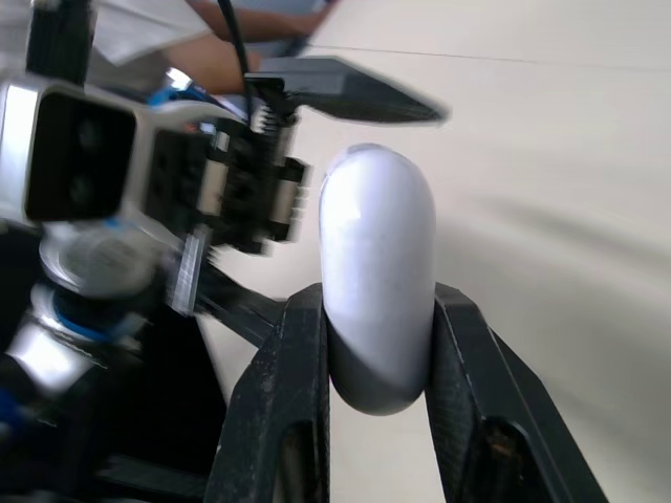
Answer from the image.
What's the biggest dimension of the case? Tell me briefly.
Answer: Probably 2 inches.
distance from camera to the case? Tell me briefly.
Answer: Roughly 3 inches from the viewpoint.
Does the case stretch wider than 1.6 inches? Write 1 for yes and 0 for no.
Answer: 0
